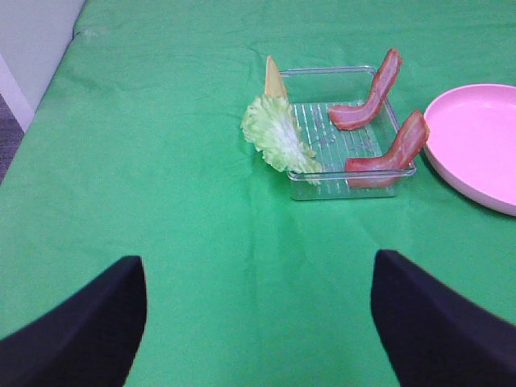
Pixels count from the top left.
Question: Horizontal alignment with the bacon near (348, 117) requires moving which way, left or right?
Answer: Right

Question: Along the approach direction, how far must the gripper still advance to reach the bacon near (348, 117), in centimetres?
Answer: Approximately 42 centimetres

